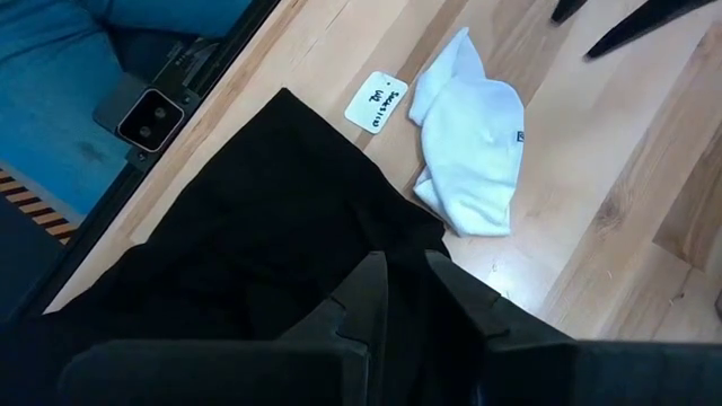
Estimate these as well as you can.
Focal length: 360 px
Query: What's the minimum gripper opening that fits around the paper tag? [centimetres] Digits only.
Result: 3.3
Query: The paper tag length? [centimetres] Digits only.
Result: 5.0
Query: Can you measure the black garment at (309, 178) to the paper tag at (377, 99)? [centimetres] Digits only.
Result: 8.6
